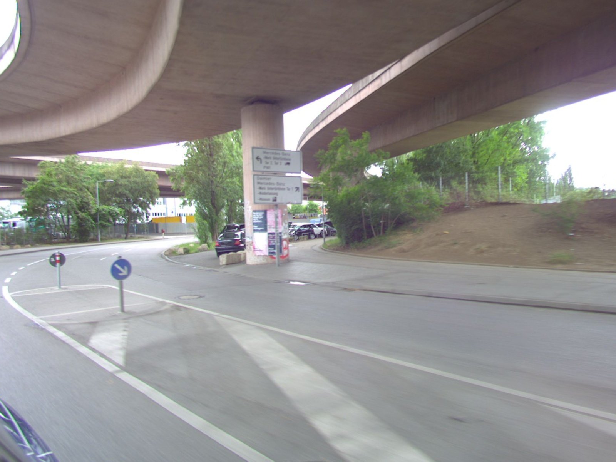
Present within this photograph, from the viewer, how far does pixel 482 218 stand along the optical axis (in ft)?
63.9

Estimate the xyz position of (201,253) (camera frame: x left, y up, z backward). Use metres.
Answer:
(8.06, -1.64, -29.30)

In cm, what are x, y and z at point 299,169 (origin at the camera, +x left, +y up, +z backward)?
(35, 258, -1648)

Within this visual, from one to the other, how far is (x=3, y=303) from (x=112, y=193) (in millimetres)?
57274

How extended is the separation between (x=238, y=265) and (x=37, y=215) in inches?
1640

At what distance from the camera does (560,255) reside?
39.9 ft

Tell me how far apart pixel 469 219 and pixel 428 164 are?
15873mm

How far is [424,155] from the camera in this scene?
44.0 meters

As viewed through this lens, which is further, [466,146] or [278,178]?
[466,146]

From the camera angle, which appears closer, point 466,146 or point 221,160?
point 466,146

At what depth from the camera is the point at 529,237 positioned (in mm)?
14864

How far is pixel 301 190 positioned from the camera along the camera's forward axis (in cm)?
1655

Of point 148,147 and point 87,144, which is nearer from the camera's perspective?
point 87,144

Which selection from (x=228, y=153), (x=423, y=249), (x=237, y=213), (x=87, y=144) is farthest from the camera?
(x=237, y=213)

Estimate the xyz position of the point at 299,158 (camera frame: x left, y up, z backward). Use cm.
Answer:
(36, 300, -1647)

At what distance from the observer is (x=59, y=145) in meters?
29.2

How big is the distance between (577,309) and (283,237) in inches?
476

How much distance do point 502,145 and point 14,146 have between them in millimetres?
40869

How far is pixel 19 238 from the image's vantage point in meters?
46.4

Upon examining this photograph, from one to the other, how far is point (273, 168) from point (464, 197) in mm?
13016

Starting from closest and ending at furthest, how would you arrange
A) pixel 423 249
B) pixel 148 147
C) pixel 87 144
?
1. pixel 423 249
2. pixel 87 144
3. pixel 148 147

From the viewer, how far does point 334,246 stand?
86.0 ft

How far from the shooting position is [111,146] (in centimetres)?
3024
